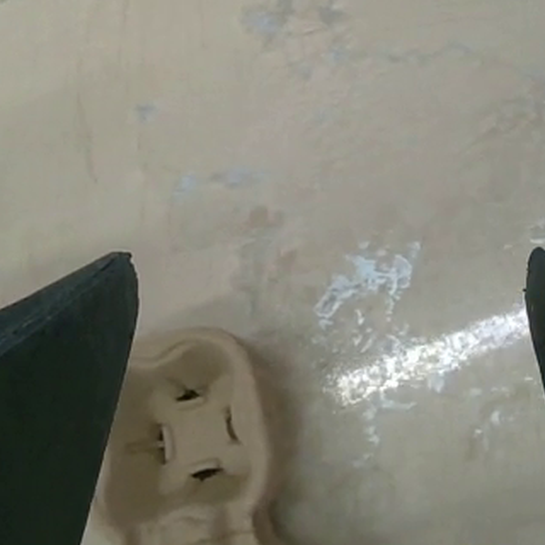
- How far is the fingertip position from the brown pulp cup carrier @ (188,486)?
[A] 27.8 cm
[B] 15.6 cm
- A
